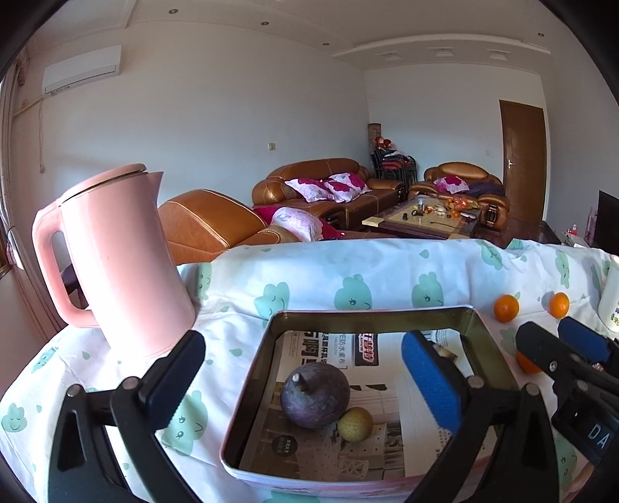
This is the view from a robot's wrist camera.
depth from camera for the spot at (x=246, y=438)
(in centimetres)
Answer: About 13.6 centimetres.
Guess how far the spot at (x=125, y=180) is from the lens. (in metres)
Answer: About 0.178 metres.
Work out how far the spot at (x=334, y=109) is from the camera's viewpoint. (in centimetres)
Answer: About 319.1 centimetres.
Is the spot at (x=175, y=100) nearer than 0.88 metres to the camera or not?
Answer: No.
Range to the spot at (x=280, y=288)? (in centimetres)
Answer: About 28.7 centimetres.
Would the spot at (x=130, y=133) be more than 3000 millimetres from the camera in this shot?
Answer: No.
